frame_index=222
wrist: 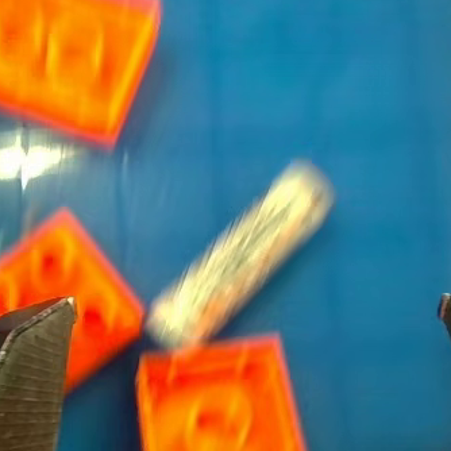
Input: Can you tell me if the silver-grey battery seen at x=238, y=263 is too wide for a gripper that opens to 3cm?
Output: no
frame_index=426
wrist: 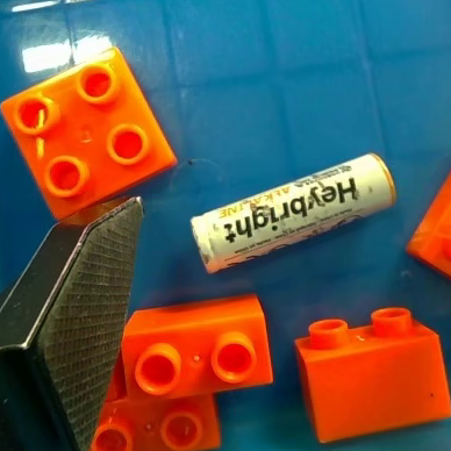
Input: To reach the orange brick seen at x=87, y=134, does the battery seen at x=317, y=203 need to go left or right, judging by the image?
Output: left
